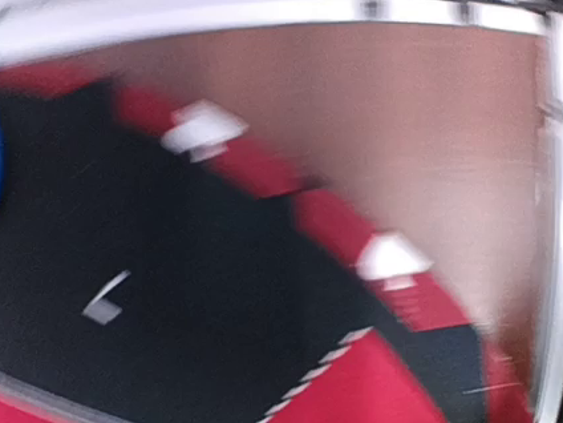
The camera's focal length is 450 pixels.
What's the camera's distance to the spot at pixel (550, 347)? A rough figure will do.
Approximately 0.13 m.

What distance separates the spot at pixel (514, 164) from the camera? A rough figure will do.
Approximately 0.11 m.

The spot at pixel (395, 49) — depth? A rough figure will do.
Approximately 0.11 m.

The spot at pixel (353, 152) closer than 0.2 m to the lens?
Yes.

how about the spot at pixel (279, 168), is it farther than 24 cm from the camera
No.

